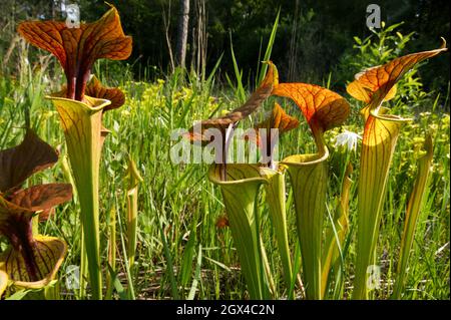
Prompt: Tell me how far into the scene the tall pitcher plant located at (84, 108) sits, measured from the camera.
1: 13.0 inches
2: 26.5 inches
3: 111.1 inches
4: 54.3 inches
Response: 2

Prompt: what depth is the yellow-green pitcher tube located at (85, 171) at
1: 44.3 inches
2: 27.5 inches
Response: 2

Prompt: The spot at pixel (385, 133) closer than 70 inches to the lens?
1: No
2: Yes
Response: 2

